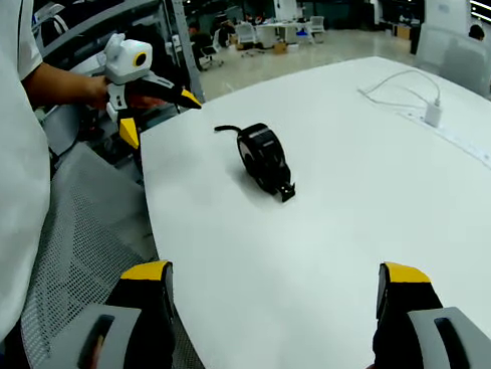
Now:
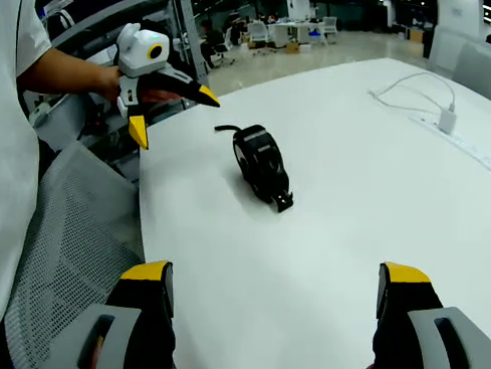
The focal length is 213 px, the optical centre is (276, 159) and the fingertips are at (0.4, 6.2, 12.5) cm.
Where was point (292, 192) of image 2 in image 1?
[294, 183]
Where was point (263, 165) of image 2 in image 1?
[268, 159]
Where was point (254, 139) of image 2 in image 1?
[258, 135]
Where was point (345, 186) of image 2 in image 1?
[342, 177]
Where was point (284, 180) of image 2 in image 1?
[286, 173]
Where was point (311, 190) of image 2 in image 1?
[311, 182]
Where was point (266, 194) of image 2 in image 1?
[270, 186]
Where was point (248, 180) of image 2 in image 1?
[252, 174]
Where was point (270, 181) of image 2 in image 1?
[274, 174]
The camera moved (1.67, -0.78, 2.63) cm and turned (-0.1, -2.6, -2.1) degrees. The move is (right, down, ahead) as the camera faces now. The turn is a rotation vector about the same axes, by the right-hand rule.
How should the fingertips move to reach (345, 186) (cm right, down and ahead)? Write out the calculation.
In image 1: (342, 177)
Lens distortion: small
Without the rotation = (342, 177) rotated by (0.1, 2.6, 2.1) degrees = (352, 180)
Parallax in x = 352 - 345 = 7 px, too small to triangulate
Depth: about 27.9 cm
Right of the camera: about 9.5 cm
Down from the camera: about 3.7 cm
From the fingertips = (right, down, depth) - fingertips = (9.5, 3.7, 27.9) - (0.4, 6.2, 12.5) = (9.1, -2.5, 15.4) cm
If I closed now, would that point be between the fingertips? no
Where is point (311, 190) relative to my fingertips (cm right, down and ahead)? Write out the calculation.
In image 1: (311, 182)
Lens distortion: small
Without the rotation = (311, 182) rotated by (0.1, 2.6, 2.1) degrees = (320, 183)
Parallax in x = 320 - 311 = 9 px, too small to triangulate
Depth: about 28.3 cm
Right of the camera: about 4.8 cm
Down from the camera: about 4.2 cm
From the fingertips = (right, down, depth) - fingertips = (4.8, 4.2, 28.3) - (0.4, 6.2, 12.5) = (4.4, -2.0, 15.8) cm
If I closed now, would that point be between the fingertips? no
